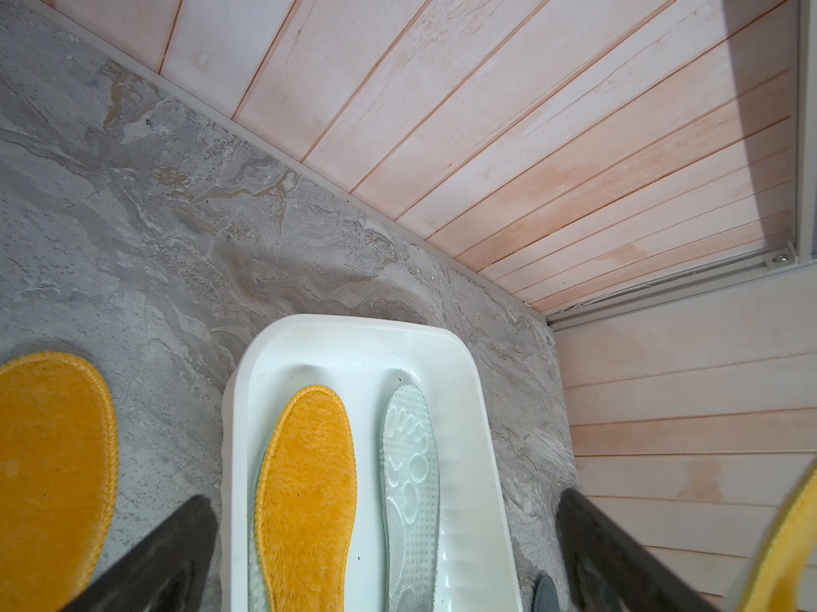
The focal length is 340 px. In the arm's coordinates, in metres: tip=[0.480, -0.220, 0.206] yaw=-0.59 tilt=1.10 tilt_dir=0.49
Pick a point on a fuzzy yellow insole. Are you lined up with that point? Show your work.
Fuzzy yellow insole: at (308, 479)
Going straight down, the gripper lands at: (230, 497)
Gap right in the image ≈ 0.070 m
Gap up in the image ≈ 0.009 m
Image right, in the arm's axes = (cos(yaw), sin(yaw)) = (cos(-0.59), sin(-0.59)) = (0.831, -0.556)
Image up, in the arm's axes = (-sin(yaw), cos(yaw)) = (0.556, 0.831)
Move = gap right × image right + gap up × image up = 0.070 × (0.831, -0.556) + 0.009 × (0.556, 0.831) = (0.063, -0.031) m
Goal = tip + move = (0.480, -0.220) + (0.063, -0.031) = (0.543, -0.251) m
Distance to move = √(0.063² + (-0.031)²) = 0.070 m
Lined up (within 0.02 m)? 0.070 ≥ 0.02, so no
